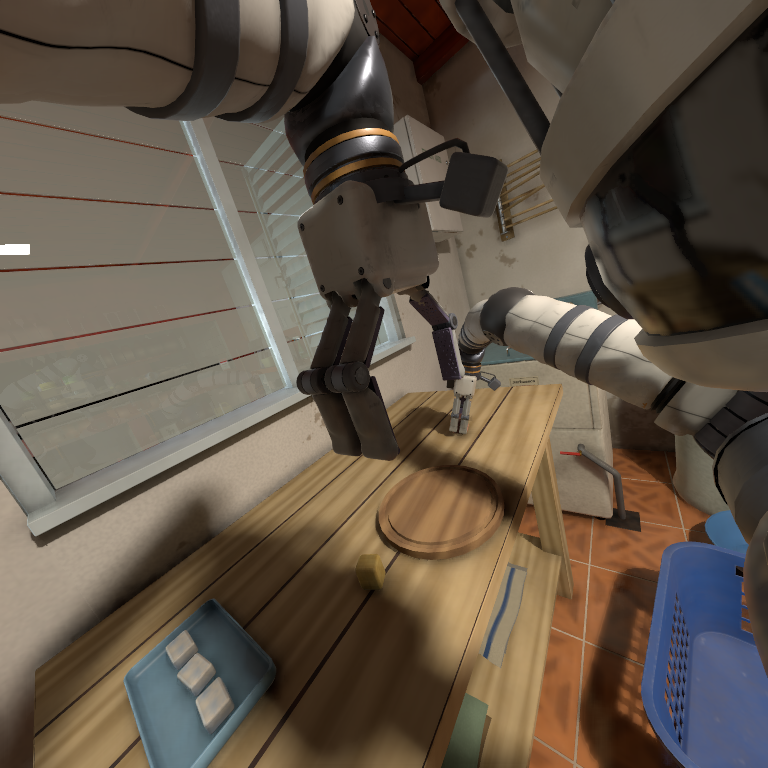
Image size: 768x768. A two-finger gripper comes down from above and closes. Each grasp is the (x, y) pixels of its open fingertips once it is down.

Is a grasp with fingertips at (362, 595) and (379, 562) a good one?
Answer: Yes

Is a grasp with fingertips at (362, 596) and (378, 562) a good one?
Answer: Yes

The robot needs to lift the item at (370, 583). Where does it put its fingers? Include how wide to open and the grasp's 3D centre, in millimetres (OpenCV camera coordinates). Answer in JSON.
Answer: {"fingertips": [[357, 596], [385, 560]], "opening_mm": 65, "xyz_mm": [-18, 289, 430]}

